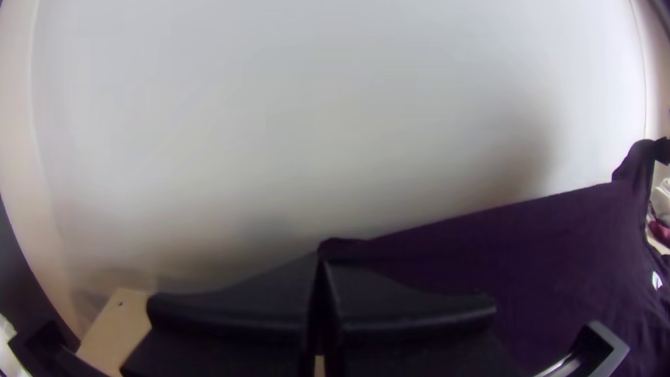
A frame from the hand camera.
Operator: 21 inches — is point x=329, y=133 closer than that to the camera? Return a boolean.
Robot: true
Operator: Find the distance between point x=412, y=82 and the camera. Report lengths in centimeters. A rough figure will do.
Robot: 27 centimeters
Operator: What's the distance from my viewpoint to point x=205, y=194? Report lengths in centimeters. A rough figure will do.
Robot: 30 centimeters
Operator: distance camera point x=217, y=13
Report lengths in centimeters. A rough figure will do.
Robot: 21 centimeters
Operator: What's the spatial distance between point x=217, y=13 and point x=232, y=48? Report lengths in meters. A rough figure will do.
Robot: 0.05 meters
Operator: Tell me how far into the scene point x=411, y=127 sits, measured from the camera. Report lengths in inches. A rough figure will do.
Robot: 11 inches
